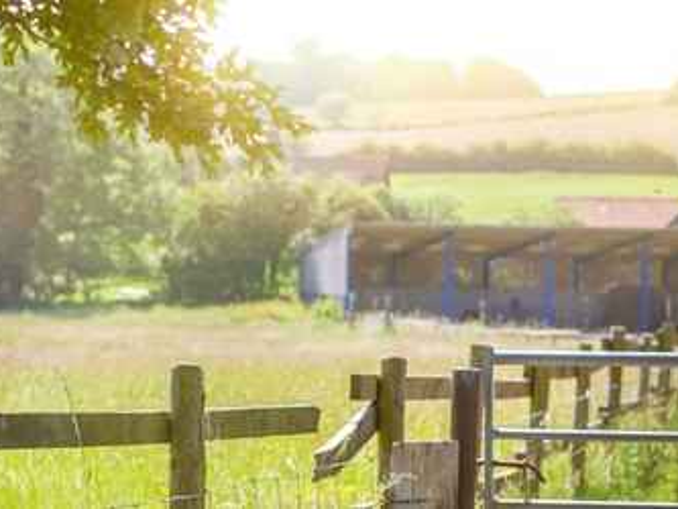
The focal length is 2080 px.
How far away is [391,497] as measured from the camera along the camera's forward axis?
5.29 m

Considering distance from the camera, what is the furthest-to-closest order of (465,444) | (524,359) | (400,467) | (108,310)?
(108,310), (524,359), (465,444), (400,467)

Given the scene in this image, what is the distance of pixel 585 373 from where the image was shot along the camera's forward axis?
42.4ft

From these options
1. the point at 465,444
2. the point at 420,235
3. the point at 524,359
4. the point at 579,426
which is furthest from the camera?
the point at 420,235

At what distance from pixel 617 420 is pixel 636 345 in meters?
1.36

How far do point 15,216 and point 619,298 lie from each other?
94.6 feet

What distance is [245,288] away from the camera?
260ft

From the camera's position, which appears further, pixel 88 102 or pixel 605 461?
pixel 605 461

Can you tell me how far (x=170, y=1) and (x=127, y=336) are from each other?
37178mm

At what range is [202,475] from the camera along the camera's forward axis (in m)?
6.58

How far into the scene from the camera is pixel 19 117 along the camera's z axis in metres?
78.8

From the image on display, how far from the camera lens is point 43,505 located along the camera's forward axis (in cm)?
734

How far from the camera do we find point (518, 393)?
11.2 metres

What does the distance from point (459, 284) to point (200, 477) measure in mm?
53329

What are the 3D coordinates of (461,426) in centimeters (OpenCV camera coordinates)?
(41, 58, 710)

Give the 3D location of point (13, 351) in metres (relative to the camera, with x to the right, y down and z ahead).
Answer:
(-4.82, 1.43, 30.62)

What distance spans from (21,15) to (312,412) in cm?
173

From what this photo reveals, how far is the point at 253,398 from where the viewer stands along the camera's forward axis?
1691 centimetres

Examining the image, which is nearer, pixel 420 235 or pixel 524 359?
pixel 524 359

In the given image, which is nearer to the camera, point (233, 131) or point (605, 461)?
point (233, 131)

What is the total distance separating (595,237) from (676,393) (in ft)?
119

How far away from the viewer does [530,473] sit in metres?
10.7

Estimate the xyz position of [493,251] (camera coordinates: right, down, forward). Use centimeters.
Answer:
(437, -9, 5914)
